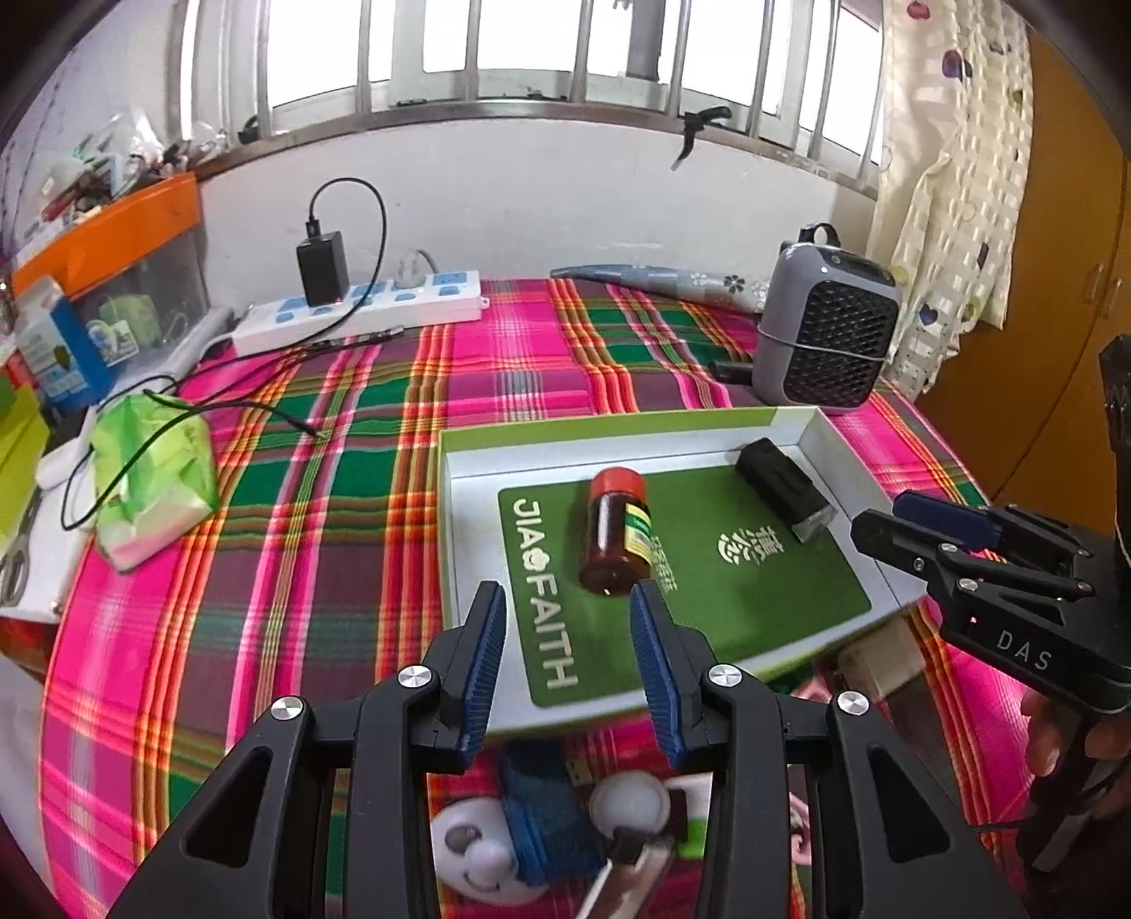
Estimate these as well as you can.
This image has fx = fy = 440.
### Is the brown medicine bottle wider than what fits between fingers that open to 6 cm? Return JSON.
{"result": false}

### Camera directions only: what left/right, up/down and forward/back move takes the brown medicine bottle at pixel (618,534) to the red cap at pixel (610,480)? Measure in centimeters. Positive means right and up and forward. Return JSON.
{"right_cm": -0.1, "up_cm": 2.2, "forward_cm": 2.3}

### What camera-frame translation would place the brown medicine bottle at pixel (618,534) exactly where the shallow green-rimmed white box at pixel (496,470) is (left/right, up/down, forward/back)? Measure in centimeters. Positive means right and up and forward. Return JSON.
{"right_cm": -5.9, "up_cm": 2.8, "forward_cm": 6.0}

